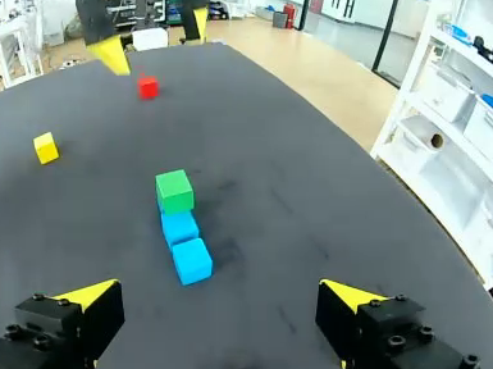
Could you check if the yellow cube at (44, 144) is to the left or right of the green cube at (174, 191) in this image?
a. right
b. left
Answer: b.
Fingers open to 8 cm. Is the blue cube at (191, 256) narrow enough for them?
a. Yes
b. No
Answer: a.
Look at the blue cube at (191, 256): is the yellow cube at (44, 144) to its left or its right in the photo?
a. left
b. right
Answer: a.
